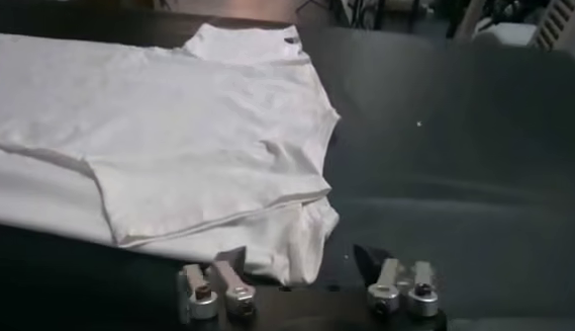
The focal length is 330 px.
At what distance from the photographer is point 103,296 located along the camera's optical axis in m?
0.234

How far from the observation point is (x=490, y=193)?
1.069 feet

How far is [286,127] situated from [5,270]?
28.3 cm

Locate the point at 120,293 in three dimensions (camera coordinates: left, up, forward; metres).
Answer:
(0.121, -0.092, 0.236)

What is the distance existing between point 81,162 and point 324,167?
0.773 ft

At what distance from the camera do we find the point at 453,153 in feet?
1.223

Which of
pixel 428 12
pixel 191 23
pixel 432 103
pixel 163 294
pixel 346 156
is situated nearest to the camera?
pixel 163 294

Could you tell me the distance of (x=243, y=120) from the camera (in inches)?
15.42

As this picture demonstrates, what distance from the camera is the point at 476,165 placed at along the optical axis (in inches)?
14.06

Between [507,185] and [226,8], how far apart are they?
3.465m

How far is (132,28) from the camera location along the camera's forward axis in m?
0.609

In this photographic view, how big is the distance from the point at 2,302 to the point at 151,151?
168 mm

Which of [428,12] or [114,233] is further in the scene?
[428,12]

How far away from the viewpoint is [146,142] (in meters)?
0.352

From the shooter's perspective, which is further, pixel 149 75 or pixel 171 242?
pixel 149 75

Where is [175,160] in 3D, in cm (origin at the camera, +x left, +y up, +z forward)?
(11.2, 0.5, 33.1)

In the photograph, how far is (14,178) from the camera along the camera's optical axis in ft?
0.977

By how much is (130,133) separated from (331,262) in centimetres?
25.7

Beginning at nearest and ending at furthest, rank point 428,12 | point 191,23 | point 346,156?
1. point 346,156
2. point 191,23
3. point 428,12

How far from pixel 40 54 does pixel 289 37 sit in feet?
1.299

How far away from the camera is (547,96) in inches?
18.84

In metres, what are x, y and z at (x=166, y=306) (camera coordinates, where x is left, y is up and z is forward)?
(0.086, -0.099, 0.230)

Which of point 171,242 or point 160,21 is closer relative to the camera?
point 171,242
